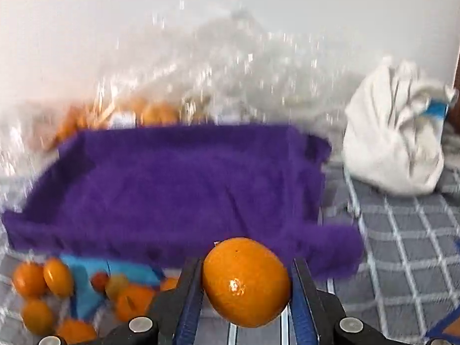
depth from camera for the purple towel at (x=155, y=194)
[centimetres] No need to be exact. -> 36 centimeters.
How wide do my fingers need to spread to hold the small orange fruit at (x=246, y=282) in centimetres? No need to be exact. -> 3 centimeters.
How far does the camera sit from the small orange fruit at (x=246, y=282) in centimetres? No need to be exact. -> 10 centimeters.
